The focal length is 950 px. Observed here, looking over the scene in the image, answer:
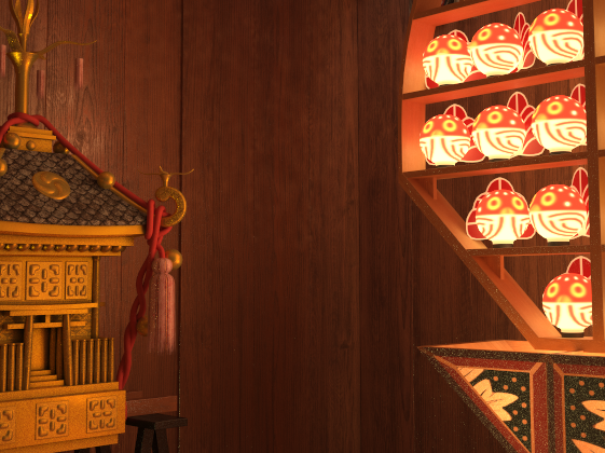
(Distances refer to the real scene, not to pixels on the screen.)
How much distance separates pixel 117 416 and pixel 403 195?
1.50m

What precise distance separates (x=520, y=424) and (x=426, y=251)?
126cm

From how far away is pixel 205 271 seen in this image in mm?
3133

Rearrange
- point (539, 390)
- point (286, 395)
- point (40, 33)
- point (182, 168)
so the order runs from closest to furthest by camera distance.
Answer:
point (539, 390), point (40, 33), point (182, 168), point (286, 395)

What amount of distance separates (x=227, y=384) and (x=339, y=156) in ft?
3.13

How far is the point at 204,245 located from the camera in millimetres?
3133

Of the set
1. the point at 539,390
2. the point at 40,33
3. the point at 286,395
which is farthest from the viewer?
the point at 286,395

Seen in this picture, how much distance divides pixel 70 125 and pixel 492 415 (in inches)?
58.3

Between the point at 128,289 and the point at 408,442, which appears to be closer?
the point at 128,289

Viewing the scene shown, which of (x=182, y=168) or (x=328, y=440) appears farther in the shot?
(x=328, y=440)

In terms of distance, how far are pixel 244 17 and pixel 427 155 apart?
104 centimetres

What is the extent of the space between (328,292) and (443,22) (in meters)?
1.23

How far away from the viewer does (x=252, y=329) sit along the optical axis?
3.27 meters

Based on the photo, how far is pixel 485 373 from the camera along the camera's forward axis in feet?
7.36

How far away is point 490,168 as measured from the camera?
241 centimetres

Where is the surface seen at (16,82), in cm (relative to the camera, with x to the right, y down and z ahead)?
(-71, -36, 240)

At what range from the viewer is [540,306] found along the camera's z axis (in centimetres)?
301

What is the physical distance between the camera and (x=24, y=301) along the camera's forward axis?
7.39ft

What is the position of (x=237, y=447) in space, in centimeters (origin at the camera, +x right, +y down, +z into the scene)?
(-21, 73, 320)

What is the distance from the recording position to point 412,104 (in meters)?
2.67

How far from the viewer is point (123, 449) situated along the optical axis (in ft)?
9.57

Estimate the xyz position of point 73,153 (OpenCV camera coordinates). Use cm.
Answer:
(-56, -18, 240)
